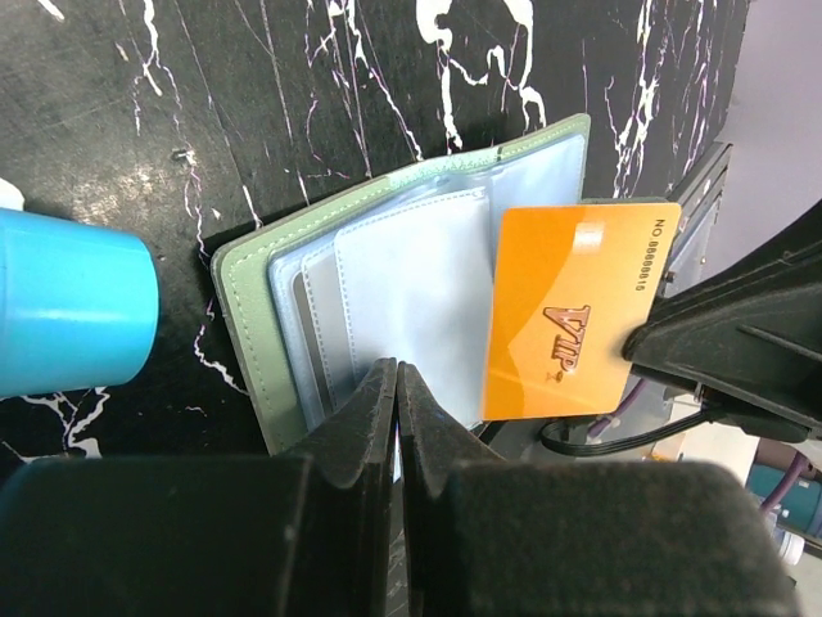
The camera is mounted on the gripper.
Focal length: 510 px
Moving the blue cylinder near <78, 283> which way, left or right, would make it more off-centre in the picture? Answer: Left
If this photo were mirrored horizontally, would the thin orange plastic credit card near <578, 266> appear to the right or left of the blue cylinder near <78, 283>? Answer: Left
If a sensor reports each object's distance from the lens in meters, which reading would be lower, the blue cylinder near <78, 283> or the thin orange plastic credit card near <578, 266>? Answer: The blue cylinder
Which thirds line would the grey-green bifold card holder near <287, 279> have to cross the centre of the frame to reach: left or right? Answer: Right
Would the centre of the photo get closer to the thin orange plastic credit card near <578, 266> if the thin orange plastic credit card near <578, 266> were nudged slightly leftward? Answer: Yes
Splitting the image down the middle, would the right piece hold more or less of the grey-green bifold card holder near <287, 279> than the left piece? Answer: Less
